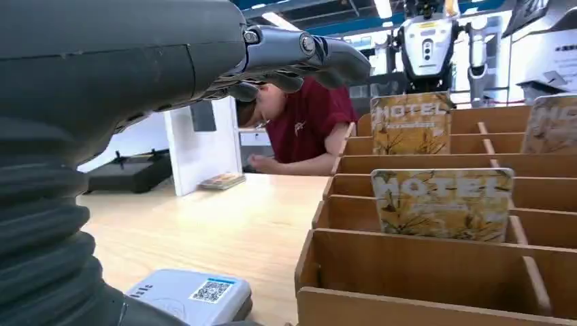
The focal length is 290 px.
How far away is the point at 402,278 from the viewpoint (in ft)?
0.485

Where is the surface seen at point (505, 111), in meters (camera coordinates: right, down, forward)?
(0.159, -0.040, 0.216)

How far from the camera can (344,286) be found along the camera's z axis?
6.34 inches

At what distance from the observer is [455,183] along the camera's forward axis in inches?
4.69

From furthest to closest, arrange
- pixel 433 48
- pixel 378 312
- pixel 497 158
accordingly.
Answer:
pixel 433 48 > pixel 497 158 > pixel 378 312

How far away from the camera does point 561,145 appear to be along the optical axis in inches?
6.61

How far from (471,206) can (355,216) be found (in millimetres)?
71

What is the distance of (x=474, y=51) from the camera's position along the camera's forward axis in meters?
1.673

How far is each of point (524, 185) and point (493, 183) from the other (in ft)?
0.222

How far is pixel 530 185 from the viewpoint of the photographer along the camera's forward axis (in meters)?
0.158

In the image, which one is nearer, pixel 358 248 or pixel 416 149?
pixel 358 248

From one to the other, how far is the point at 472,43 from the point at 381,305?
78.61 inches

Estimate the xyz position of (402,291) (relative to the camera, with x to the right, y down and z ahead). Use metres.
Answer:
(0.056, 0.066, 0.150)

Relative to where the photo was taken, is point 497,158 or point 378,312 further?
point 497,158

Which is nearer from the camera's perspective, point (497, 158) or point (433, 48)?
point (497, 158)

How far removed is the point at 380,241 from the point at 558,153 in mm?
123

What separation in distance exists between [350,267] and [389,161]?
84mm

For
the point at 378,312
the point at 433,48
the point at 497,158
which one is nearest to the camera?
the point at 378,312

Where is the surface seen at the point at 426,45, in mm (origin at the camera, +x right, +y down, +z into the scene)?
(774, -694, 1677)

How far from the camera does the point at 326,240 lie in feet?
0.520

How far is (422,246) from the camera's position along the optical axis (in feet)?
0.461

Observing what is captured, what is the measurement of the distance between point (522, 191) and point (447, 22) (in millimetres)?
1838

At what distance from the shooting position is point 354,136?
25.4 cm
